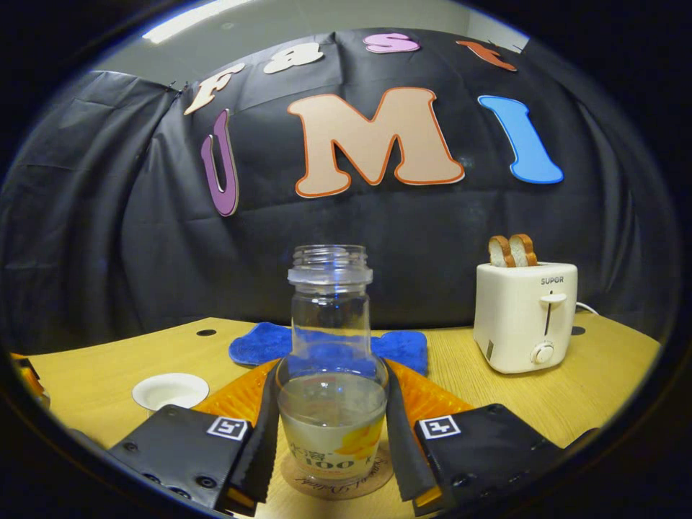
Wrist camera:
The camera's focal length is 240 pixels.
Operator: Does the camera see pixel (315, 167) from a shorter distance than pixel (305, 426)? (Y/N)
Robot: N.
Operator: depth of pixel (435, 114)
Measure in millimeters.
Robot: 406
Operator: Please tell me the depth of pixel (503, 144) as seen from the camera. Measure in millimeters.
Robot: 373
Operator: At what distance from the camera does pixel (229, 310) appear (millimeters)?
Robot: 616
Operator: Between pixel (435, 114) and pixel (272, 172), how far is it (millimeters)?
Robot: 429
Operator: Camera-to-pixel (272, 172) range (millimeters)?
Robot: 520
